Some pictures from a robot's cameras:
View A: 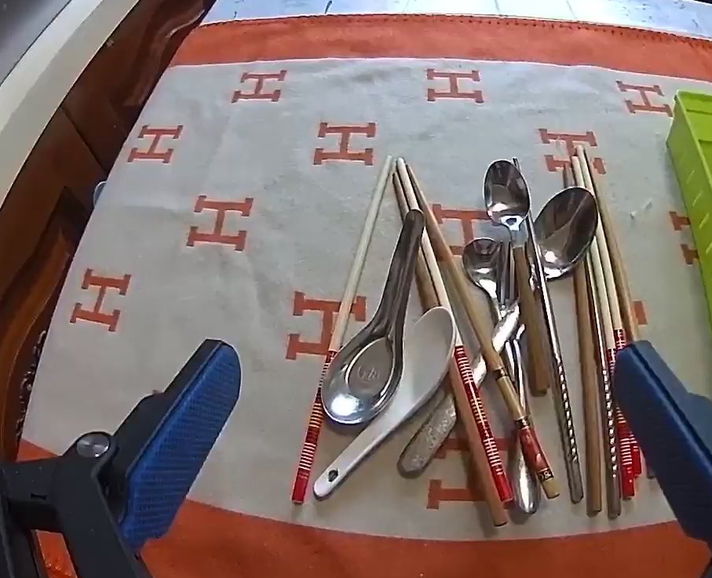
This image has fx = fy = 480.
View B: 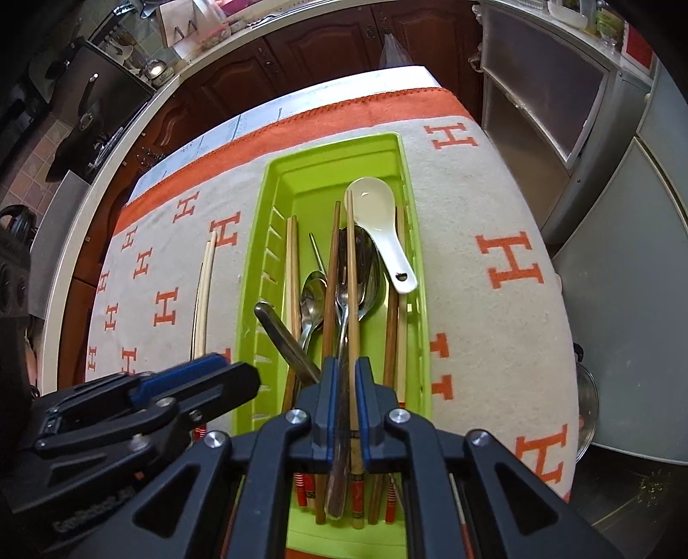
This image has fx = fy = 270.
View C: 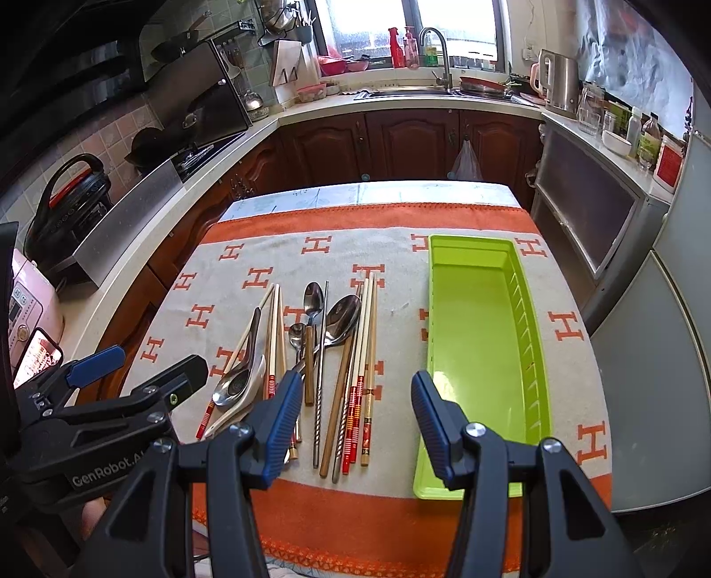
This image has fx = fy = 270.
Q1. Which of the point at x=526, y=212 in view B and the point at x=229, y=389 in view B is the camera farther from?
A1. The point at x=526, y=212 in view B, by depth.

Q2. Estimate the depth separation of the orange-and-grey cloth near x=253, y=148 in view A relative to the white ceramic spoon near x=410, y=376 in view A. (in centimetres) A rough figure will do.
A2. The orange-and-grey cloth near x=253, y=148 in view A is 10cm farther back.

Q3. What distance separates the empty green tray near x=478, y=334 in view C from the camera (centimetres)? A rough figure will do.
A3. Depth: 29cm.

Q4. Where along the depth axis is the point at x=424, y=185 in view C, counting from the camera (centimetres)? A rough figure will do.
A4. Its depth is about 52cm.

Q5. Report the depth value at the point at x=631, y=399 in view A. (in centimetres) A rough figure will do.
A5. It's 10cm away.

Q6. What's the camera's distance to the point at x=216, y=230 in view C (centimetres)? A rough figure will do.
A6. Roughly 54cm from the viewpoint.

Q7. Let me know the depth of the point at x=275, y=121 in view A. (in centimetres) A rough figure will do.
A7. Close to 38cm.

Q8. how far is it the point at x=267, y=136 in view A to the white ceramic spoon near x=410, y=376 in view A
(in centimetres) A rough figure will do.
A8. Straight line: 23cm.

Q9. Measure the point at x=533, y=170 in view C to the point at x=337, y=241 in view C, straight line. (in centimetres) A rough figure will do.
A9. I get 103cm.

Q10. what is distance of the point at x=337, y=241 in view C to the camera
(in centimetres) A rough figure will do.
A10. Around 43cm.

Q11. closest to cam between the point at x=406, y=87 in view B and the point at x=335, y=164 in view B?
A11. The point at x=335, y=164 in view B is closer to the camera.

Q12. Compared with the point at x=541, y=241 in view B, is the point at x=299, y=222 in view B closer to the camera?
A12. No

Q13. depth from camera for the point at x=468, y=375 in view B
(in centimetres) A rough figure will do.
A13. It's 16cm away.

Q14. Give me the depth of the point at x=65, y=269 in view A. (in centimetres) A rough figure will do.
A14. The point at x=65, y=269 in view A sits about 41cm away.

